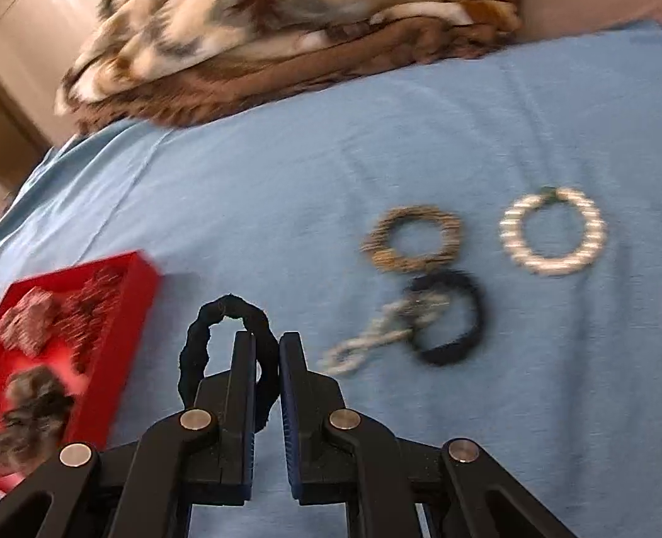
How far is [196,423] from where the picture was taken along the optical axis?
0.07m

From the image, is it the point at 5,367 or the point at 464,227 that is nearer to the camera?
the point at 464,227

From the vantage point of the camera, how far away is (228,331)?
0.25 meters

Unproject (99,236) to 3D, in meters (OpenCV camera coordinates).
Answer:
(-0.278, -0.037, 0.407)

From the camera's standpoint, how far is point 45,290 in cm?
34.7

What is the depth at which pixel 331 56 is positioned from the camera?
0.41m

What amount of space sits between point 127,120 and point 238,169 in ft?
1.06

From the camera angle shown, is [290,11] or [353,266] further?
[290,11]

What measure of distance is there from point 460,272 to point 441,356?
53mm

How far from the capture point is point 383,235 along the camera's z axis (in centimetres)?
26.2

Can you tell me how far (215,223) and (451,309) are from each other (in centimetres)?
22.6

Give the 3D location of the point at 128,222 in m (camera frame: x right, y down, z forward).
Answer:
(-0.233, -0.053, 0.401)

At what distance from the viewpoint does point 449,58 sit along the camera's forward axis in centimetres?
39.0

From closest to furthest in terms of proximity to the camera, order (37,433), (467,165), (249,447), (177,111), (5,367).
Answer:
(249,447)
(37,433)
(467,165)
(5,367)
(177,111)

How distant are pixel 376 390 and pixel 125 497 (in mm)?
162

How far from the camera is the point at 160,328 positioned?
280 mm

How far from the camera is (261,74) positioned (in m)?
0.45
